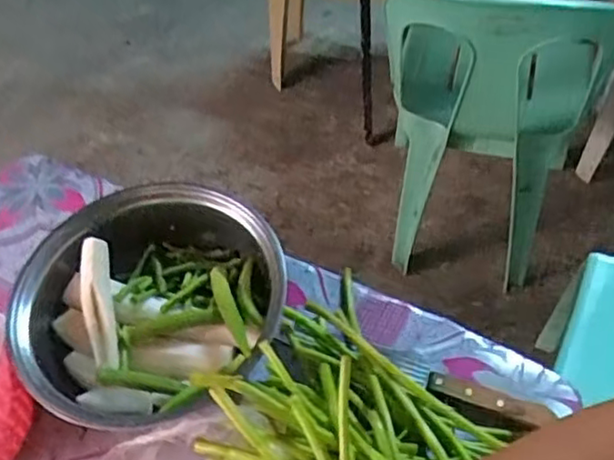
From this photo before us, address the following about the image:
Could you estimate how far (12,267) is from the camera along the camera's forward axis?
839 millimetres

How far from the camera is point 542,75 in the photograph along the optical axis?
1249 mm

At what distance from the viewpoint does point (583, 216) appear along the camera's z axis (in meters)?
1.553

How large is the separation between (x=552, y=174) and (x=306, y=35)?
903mm

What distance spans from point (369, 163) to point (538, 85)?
58.3cm

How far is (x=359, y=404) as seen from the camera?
0.647m

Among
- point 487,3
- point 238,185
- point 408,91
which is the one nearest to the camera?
point 487,3

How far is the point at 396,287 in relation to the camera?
4.810 ft

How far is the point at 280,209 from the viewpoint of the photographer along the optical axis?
1.772m

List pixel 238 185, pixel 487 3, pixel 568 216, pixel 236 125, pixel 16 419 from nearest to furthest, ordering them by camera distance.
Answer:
1. pixel 16 419
2. pixel 487 3
3. pixel 568 216
4. pixel 238 185
5. pixel 236 125

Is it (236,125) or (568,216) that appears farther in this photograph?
(236,125)

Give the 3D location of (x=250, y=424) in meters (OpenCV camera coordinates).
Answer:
(-0.050, 0.171, 0.592)

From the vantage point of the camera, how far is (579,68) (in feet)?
4.149

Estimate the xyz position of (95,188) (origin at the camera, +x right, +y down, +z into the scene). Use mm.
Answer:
(-289, -56, 914)

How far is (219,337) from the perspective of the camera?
2.293ft

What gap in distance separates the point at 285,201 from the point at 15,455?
1.162 meters

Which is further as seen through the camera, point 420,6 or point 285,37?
point 285,37

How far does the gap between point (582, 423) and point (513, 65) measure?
81.5cm

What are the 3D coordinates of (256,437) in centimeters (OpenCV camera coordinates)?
(-4.4, 18.1, 58.5)

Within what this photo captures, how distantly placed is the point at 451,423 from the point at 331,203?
1143 millimetres

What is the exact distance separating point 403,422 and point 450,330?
0.128m

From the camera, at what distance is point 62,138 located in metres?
1.923

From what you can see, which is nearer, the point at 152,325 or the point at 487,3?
the point at 152,325
